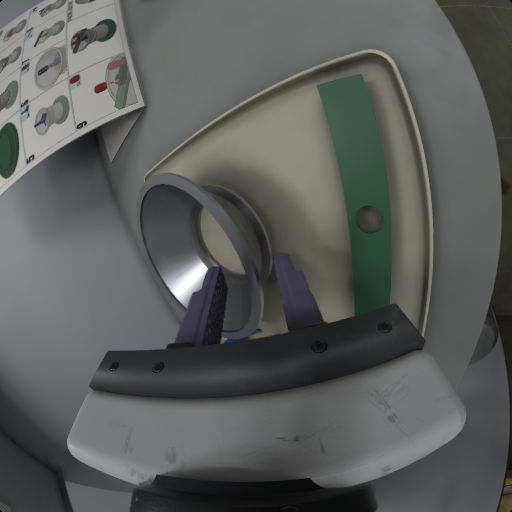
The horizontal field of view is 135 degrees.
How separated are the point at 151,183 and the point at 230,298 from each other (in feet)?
0.450

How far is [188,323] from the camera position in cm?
9.7

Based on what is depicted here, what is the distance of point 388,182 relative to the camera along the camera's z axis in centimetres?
11.2

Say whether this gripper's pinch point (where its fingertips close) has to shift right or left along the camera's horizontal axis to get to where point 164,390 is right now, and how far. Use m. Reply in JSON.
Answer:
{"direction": "left", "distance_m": 0.022}

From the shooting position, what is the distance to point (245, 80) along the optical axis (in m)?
0.132

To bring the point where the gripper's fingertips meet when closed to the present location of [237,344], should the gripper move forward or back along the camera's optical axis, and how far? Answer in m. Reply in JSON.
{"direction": "back", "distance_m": 0.089}

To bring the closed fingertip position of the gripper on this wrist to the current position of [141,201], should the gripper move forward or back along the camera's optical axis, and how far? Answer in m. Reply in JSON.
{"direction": "forward", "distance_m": 0.027}

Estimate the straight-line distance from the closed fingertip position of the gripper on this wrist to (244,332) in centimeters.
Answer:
5.8

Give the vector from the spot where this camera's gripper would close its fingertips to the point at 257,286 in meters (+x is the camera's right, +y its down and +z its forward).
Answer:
(0.005, 0.008, -0.016)

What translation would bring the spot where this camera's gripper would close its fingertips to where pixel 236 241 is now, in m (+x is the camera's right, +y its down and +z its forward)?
(-0.007, -0.020, -0.025)

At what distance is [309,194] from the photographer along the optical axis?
14.9 centimetres

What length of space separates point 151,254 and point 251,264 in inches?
6.07

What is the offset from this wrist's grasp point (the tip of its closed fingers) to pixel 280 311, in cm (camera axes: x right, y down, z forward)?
(3.1, 4.9, 7.8)

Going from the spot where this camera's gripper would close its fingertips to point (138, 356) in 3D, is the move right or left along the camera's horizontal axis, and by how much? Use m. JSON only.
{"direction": "left", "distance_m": 0.038}

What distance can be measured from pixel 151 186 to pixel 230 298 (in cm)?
13.5

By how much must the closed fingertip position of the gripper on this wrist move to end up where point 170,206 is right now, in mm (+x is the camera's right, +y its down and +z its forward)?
(-81, -61, 50)

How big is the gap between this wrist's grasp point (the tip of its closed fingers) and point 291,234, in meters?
0.050

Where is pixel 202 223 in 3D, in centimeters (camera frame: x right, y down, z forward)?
(-6.0, -3.7, 23.8)

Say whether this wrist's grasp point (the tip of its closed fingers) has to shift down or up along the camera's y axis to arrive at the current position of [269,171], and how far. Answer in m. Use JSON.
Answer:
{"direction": "up", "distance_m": 0.077}

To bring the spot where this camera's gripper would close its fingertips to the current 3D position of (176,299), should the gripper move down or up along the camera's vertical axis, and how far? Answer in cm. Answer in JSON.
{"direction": "down", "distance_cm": 3.9}
